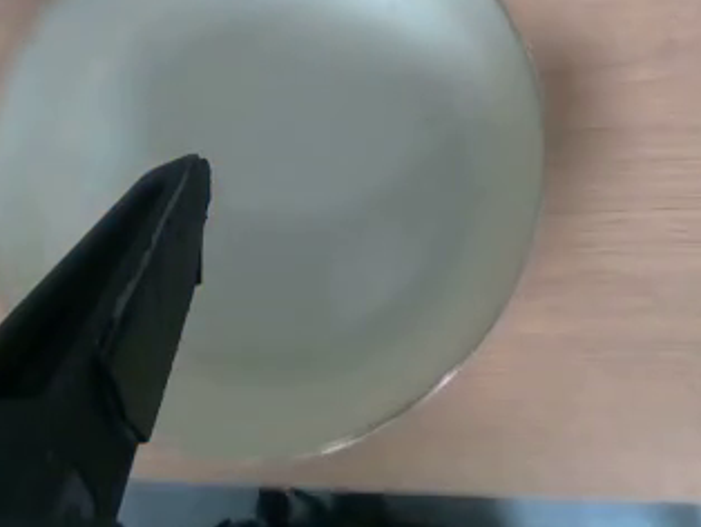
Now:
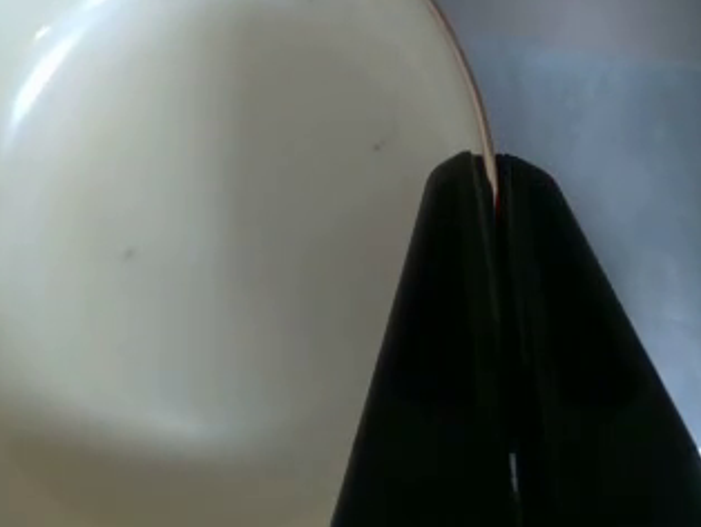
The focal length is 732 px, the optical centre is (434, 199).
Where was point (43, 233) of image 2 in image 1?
out of view
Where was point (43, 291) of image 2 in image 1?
out of view
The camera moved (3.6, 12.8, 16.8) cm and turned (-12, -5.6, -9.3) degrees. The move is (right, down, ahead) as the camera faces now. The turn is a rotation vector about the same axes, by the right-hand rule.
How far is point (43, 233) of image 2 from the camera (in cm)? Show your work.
Same point in image 1: out of view, so can't triangulate
Estimated depth ~ 18.0 cm
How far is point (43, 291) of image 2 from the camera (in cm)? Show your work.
Same point in image 1: out of view, so can't triangulate
Estimated depth ~ 17.7 cm
